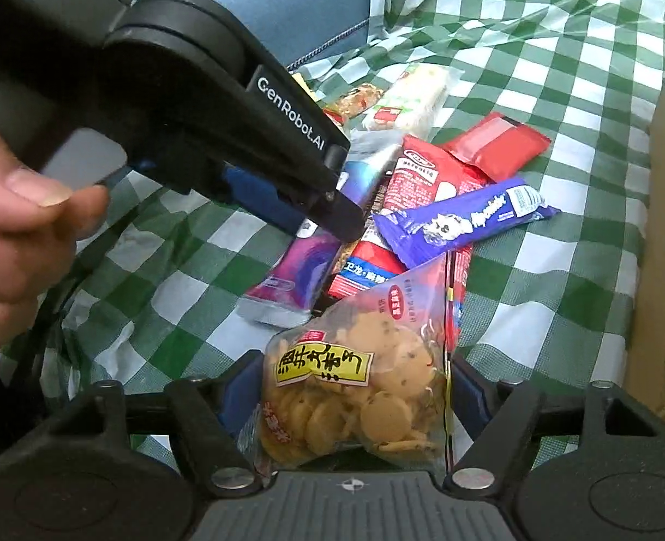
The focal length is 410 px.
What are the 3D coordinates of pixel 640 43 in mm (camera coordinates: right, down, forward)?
(320, -240, 286)

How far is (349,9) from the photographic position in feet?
1.157

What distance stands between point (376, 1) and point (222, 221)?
32.0 cm

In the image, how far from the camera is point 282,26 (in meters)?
0.291

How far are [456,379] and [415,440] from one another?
2.1 centimetres

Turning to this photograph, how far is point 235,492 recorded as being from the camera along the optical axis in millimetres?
54

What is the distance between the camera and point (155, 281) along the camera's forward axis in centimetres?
21.3

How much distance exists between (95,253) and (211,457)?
0.200 meters

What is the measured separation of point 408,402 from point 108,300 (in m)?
0.174

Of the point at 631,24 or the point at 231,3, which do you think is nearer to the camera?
the point at 231,3

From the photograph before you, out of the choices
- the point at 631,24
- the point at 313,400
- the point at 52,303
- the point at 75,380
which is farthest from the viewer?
the point at 631,24

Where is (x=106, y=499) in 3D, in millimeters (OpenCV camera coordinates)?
(-35, 34, 48)

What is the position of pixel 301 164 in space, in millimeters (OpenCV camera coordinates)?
(-9, -30, 115)

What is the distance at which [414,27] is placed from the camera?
43.6cm

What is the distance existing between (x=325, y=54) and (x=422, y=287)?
1.025ft

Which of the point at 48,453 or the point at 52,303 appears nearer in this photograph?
the point at 48,453

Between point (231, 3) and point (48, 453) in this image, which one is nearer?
point (48, 453)

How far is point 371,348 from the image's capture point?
117 millimetres

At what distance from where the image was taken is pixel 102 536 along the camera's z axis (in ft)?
0.132

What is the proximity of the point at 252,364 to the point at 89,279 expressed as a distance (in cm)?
15.1

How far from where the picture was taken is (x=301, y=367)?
11.7 centimetres

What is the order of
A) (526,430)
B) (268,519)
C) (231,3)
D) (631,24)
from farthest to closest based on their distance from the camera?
(631,24), (231,3), (526,430), (268,519)

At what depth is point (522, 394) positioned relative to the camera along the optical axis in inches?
3.23
